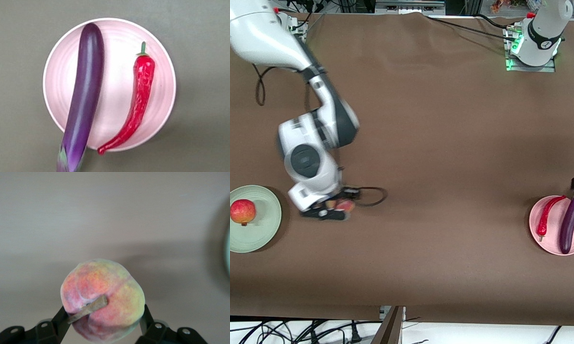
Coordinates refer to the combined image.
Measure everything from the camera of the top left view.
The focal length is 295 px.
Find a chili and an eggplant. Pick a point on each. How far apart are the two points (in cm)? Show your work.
Chili: at (137, 104), depth ≈ 42.7 cm
Eggplant: at (83, 104), depth ≈ 41.9 cm
Gap across the image ≈ 7.7 cm
Depth gap = 42.7 - 41.9 = 0.8 cm
Straight-line distance = √(gap across the image² + depth gap²) = √(7.7² + 0.8²) = 7.7 cm
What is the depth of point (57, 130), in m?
0.481
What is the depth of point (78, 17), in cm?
44.9
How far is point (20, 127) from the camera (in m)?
0.490
